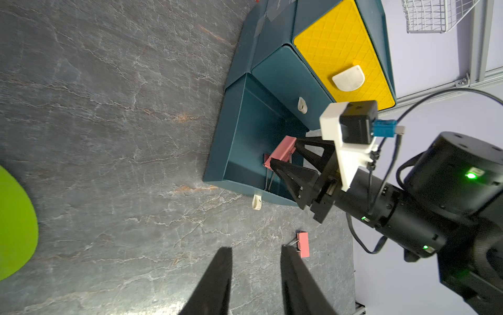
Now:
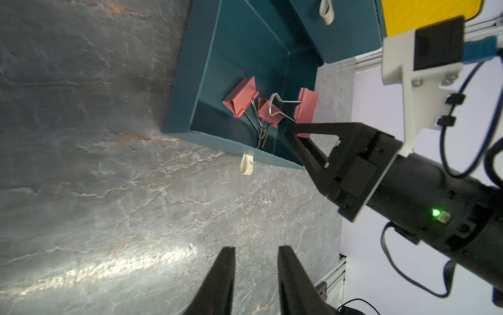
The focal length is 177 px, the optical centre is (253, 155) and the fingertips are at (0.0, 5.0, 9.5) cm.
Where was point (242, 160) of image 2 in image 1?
[253, 199]
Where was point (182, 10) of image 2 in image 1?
[216, 110]
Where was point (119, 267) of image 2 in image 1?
[172, 276]
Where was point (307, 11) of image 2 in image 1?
[291, 105]
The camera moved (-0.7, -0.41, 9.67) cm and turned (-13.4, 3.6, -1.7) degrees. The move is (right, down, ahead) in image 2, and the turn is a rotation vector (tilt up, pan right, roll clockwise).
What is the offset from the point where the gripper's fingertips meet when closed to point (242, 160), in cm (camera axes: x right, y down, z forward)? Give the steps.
Match in image 1: (253, 199)
Lens distortion: small
With the camera's turn undone = (253, 199) rotated by (13.4, -3.6, 1.7) degrees = (241, 157)
Shift in y = 157 − 160 = -3 px, too small to triangulate
Estimated depth ≈ 21.2 cm
Right of the camera = (x − centre x) × depth ÷ focal length = (242 − 253) × 21.2 ÷ 177 = -1.3 cm
Down from the camera = (y − centre y) × depth ÷ focal length = (160 − 155) × 21.2 ÷ 177 = 0.6 cm
From the fingertips = (right, down, depth) − fingertips = (-1.3, 0.6, 21.2) − (0.0, 5.0, 9.5) = (-1.3, -4.4, 11.7) cm
Between the fingers? no
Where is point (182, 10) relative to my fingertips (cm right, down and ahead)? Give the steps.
Match in image 1: (216, 110)
Lens distortion: small, but non-square pixels can throw off triangulation
Estimated depth ≈ 18.6 cm
Right of the camera ≈ -7.5 cm
Down from the camera ≈ -14.2 cm
From the fingertips = (right, down, depth) − fingertips = (-7.5, -14.2, 18.6) − (0.0, 5.0, 9.5) = (-7.5, -19.2, 9.1) cm
Between the fingers? no
